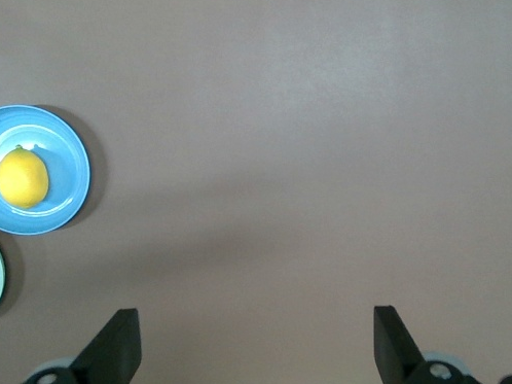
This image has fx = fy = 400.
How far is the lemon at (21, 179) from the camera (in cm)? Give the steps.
Real span ≈ 7.3 cm
Endpoints: (3, 198), (41, 160)
Span in pixels = √((41 − 3)² + (198 − 160)²) = 54 px
Distance from the camera = focal length × real span ÷ span in pixels = 400 × 7.3 ÷ 54 = 54.1 cm
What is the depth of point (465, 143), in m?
0.631
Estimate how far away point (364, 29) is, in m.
0.605
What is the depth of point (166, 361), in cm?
65.9
